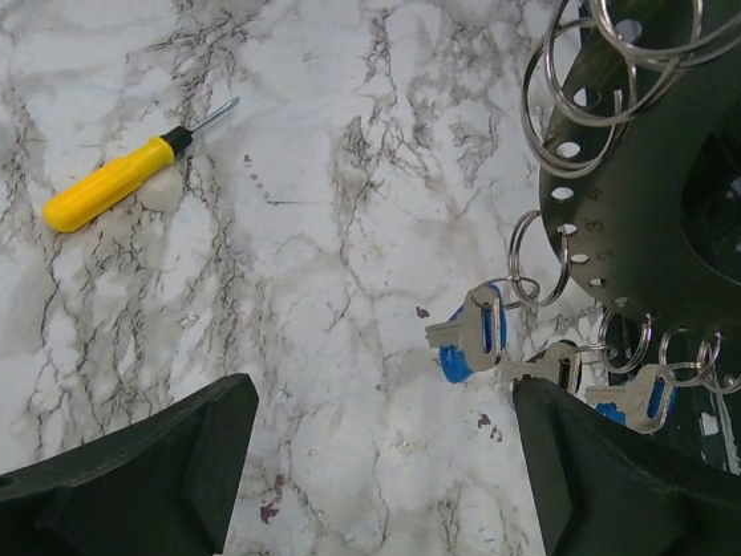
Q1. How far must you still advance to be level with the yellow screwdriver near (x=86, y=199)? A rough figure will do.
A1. Approximately 0.16 m.

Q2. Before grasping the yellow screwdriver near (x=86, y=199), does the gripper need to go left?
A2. Yes.

